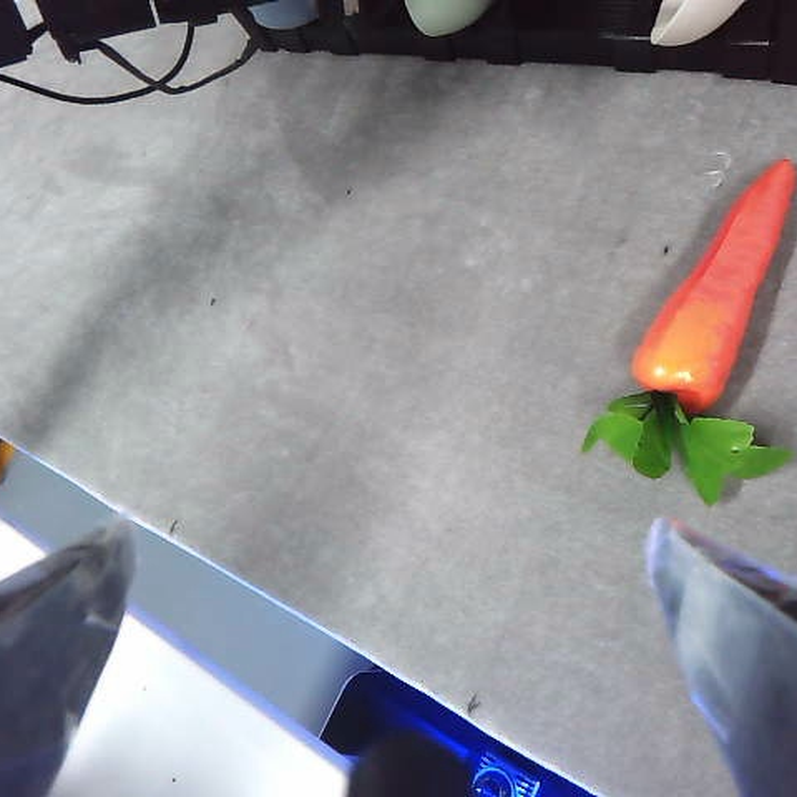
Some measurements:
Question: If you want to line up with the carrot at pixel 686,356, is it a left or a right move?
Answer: right

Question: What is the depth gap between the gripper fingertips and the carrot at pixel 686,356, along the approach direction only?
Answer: 20.2 cm

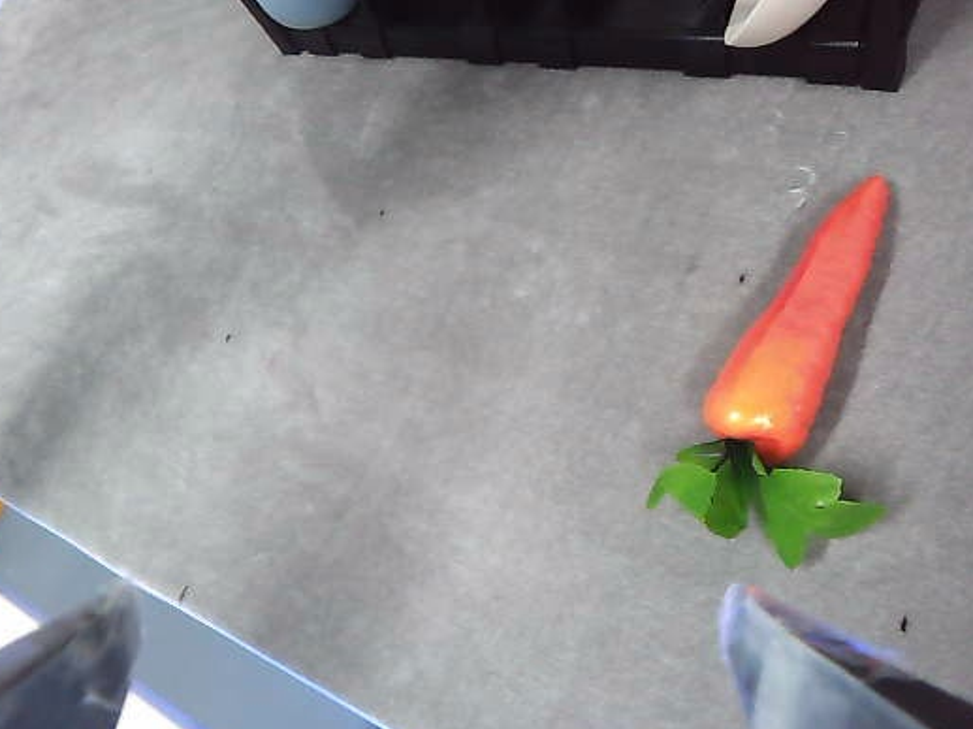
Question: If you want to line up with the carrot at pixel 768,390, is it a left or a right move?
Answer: right

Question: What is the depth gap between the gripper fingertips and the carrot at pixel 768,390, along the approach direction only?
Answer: 20.5 cm

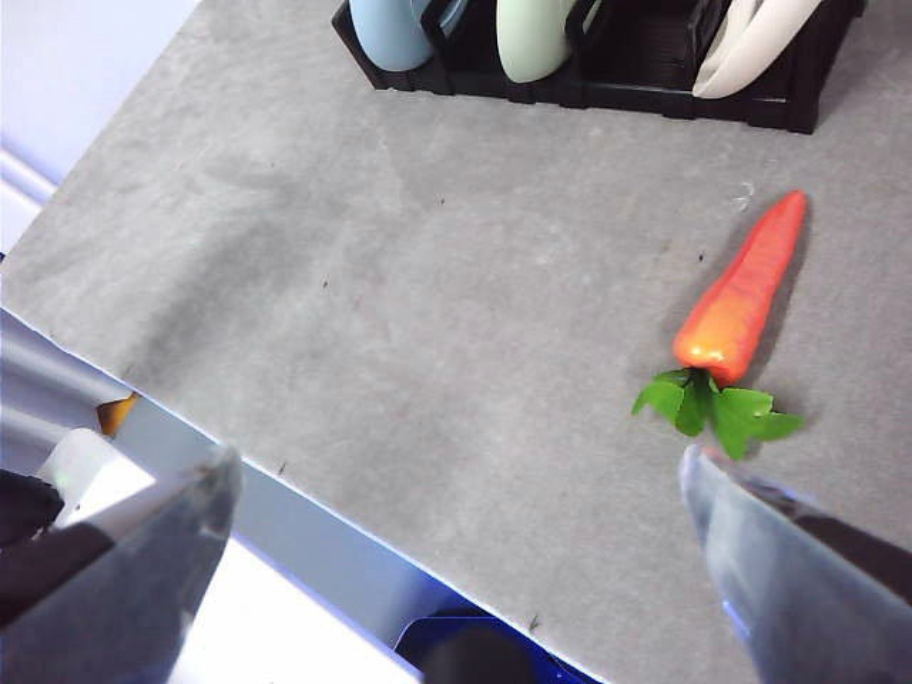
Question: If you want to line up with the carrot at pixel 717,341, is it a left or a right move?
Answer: right

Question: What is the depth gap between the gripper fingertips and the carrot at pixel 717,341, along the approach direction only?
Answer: 21.6 cm

